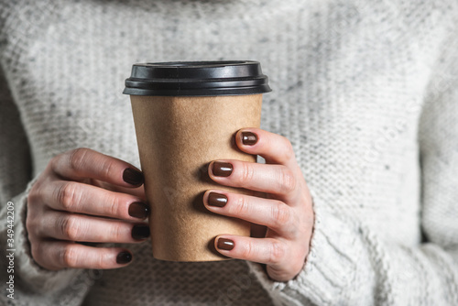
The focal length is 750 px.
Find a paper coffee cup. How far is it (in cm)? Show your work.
Position in the image: (190, 144)
Endpoints: (179, 259), (201, 61)
Span in pixels = √((201 - 179)² + (259 - 61)²) = 199 px
True span ≈ 12.3 cm
Depth = focal length × true span / span in pixels = 750 × 12.3 / 199 = 46.4 cm
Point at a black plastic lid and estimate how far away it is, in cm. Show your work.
Position in the image: (198, 79)
Endpoints: (126, 81), (267, 79)
Span in pixels = √((267 - 126)² + (81 - 79)²) = 141 px
True span ≈ 8.5 cm
Depth = focal length × true span / span in pixels = 750 × 8.5 / 141 = 45.2 cm
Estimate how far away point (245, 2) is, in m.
0.657
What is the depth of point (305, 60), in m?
0.648
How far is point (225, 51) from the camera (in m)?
0.658
